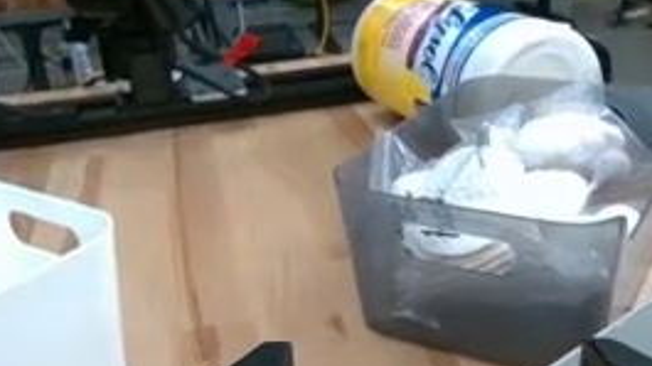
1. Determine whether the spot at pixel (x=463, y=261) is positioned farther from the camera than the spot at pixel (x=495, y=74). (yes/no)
No.
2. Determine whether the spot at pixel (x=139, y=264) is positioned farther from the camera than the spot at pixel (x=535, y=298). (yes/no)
Yes.
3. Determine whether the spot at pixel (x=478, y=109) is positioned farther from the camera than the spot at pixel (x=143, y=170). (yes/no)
No.
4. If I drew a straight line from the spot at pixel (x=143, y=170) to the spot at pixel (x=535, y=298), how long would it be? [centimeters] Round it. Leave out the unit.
39
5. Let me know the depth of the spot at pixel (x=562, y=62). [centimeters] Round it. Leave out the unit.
53
